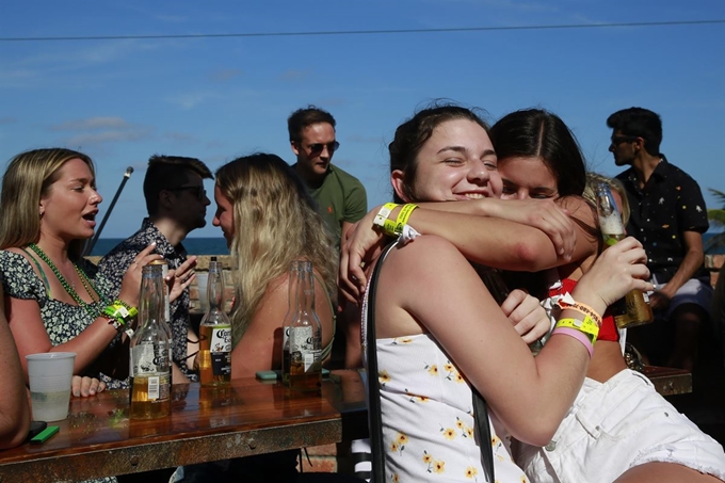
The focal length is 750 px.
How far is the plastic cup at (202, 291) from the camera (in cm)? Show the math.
Endpoints: (202, 271), (202, 312)
Physical size ≈ 23.7 cm
Size in pixels = 312 - 271 = 41 px
Distance from the camera = focal length · physical size / size in pixels = 750 · 23.7 / 41 = 433.5 cm
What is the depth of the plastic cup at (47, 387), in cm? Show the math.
Endpoints: (50, 352), (50, 422)
Physical size ≈ 21.0 cm
Size in pixels = 422 - 352 = 70 px
Distance from the camera = focal length · physical size / size in pixels = 750 · 21.0 / 70 = 225.0 cm
